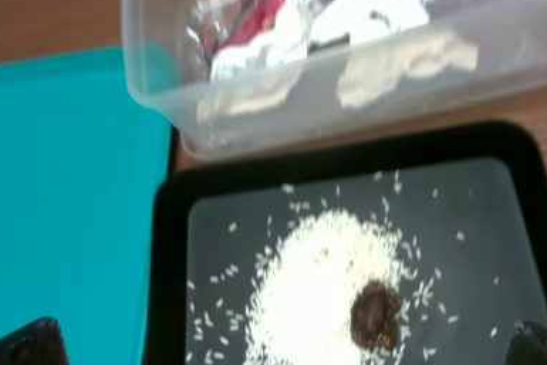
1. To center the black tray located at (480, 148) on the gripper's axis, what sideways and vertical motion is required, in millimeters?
right: 142 mm / down: 49 mm
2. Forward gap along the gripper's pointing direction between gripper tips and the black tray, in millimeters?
~241 mm
